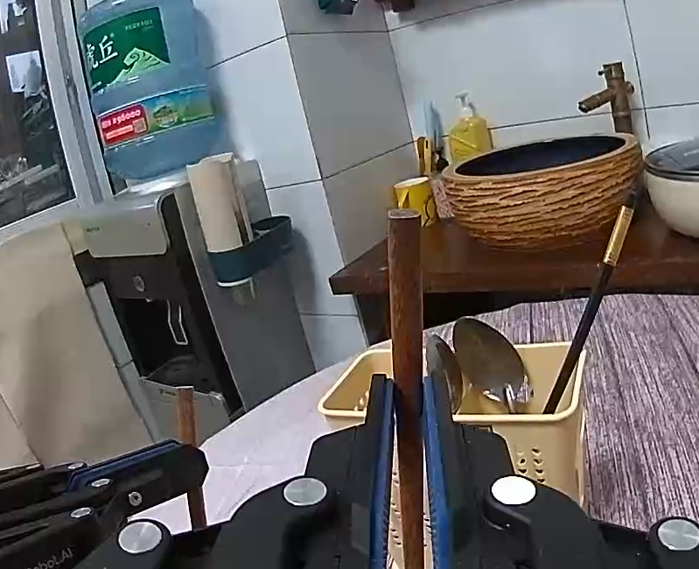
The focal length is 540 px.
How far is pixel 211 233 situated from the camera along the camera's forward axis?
3.155 ft

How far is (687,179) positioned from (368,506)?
77.4 cm

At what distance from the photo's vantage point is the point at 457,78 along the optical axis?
121.2 centimetres

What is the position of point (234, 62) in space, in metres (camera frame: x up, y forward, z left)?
(0.461, 1.052, 0.253)

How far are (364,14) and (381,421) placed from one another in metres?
1.261

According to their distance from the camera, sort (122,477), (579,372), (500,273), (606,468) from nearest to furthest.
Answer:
(122,477)
(579,372)
(606,468)
(500,273)

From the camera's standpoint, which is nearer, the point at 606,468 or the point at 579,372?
the point at 579,372

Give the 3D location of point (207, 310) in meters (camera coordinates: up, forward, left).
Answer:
(-0.051, 1.015, 0.274)

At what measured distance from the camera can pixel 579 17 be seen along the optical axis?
99.6 cm

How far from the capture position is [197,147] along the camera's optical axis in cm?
104.4

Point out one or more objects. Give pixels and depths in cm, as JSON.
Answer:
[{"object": "holder", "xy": [550, 439], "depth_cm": 23.4}]

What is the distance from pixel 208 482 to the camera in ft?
1.656

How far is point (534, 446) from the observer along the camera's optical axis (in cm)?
24.1

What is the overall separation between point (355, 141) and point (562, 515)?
1127mm

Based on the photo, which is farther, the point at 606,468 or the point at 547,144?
the point at 547,144

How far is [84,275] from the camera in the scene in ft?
3.689

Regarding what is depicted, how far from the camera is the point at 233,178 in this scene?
3.091ft

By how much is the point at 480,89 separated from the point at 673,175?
621 millimetres
